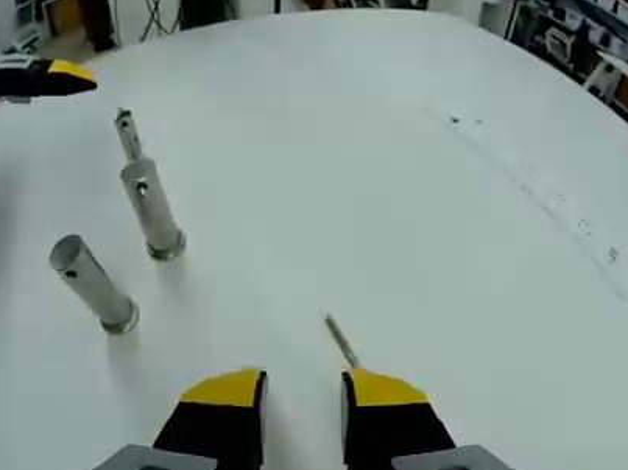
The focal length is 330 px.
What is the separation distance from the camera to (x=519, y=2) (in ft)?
7.70

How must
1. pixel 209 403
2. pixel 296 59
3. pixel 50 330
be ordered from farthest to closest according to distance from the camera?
pixel 296 59, pixel 50 330, pixel 209 403

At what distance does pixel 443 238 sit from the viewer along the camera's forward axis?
0.22 metres

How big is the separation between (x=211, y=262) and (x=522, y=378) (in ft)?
0.67

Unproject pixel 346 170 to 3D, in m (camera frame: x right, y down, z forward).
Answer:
(0.026, -0.051, 0.256)

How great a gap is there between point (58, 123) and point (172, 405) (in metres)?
0.36

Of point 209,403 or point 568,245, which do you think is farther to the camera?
point 568,245

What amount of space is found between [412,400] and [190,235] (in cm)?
16.9

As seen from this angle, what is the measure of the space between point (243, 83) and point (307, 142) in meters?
0.14

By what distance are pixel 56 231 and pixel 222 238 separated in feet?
0.46

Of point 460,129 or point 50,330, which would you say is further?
point 460,129

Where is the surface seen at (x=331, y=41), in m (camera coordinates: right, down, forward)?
(0.033, -0.311, 0.464)

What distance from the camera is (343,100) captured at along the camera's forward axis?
0.33 meters

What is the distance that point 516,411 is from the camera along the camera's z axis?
0.14m

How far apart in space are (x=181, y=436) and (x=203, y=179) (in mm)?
202

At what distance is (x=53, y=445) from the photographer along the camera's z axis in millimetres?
107

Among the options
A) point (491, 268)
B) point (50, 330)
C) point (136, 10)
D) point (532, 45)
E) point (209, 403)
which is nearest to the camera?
point (209, 403)

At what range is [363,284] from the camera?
0.630ft

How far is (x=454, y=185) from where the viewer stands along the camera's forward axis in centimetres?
25.4

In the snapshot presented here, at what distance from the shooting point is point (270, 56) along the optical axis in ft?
1.33

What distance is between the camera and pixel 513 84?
1.437 feet

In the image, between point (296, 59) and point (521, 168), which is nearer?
point (521, 168)

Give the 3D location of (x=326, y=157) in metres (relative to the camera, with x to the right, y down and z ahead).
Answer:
(0.011, -0.063, 0.264)
